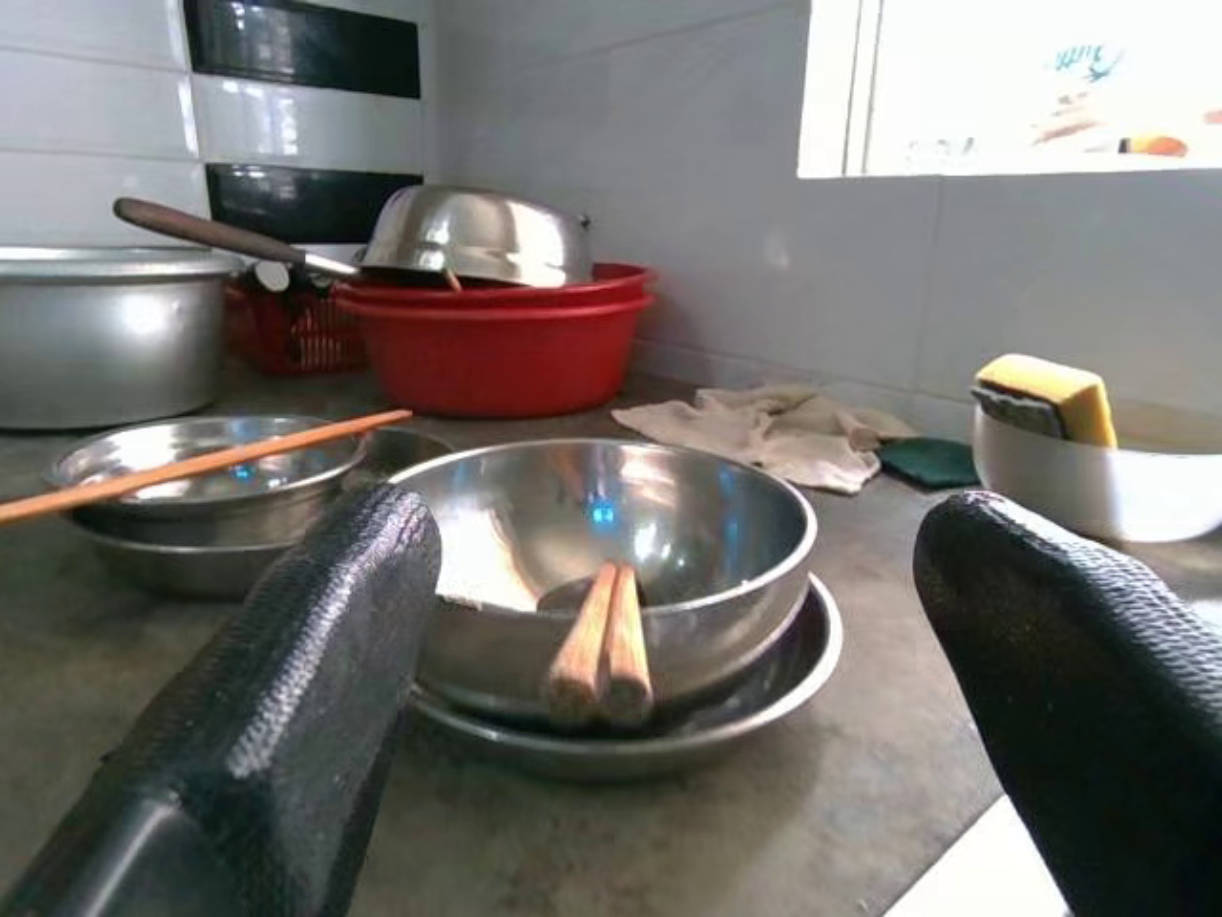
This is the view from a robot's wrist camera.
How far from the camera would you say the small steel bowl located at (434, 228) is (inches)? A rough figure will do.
24 inches
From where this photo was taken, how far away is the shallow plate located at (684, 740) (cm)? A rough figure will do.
20 centimetres
